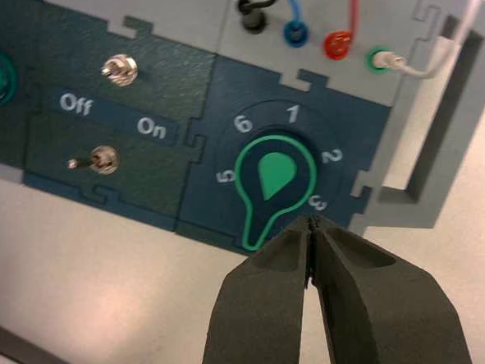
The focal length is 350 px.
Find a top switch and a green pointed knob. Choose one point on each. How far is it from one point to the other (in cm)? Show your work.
Top switch: pixel (119, 68), depth: about 19.1 cm
Green pointed knob: pixel (268, 186), depth: about 18.0 cm
Difference across the image: about 10.5 cm
Depth difference = 19.1 - 18.0 = 1.1 cm
Distance = sqrt(difference across the image^2 + depth difference^2) = sqrt(10.5^2 + 1.1^2) = 10.6 cm
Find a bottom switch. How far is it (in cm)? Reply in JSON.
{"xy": [98, 159], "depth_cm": 20.5}
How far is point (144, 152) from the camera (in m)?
0.203
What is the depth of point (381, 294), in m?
0.075
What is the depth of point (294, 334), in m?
0.069
